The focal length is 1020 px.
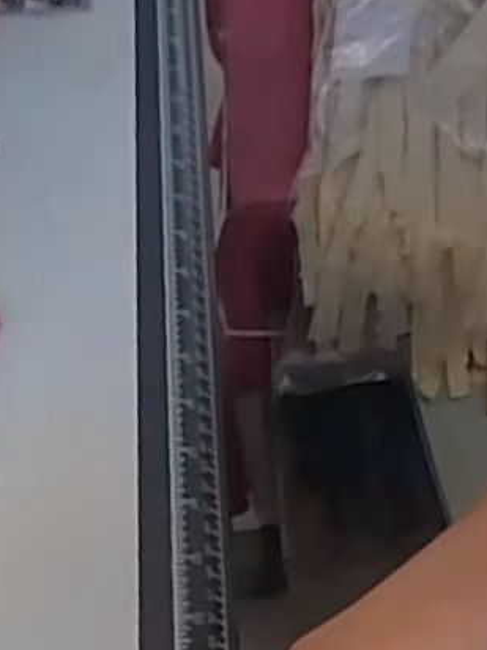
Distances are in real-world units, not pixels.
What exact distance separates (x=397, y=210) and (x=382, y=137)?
2.30 inches

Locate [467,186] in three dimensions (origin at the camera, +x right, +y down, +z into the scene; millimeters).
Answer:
(165, -101, 761)

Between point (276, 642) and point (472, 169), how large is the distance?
2.009ft

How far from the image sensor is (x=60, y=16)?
2.090ft

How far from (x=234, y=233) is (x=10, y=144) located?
248mm

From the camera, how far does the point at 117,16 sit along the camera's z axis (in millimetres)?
628

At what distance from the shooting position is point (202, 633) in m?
0.382

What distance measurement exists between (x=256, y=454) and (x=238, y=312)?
10.30 inches

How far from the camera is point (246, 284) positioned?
84.9 centimetres

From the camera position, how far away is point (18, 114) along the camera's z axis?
1.937 ft

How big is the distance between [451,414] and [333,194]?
18.4 cm

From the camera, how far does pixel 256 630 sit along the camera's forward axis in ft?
3.717

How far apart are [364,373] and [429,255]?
0.379 feet

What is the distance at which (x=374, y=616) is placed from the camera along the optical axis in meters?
0.323

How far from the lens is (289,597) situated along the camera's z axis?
45.36 inches

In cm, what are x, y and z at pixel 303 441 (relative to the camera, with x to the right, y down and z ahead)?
(6.2, 12.1, 105.8)

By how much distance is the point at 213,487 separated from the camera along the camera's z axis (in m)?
0.434

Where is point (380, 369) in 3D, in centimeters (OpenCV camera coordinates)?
(10.9, 3.5, 81.4)
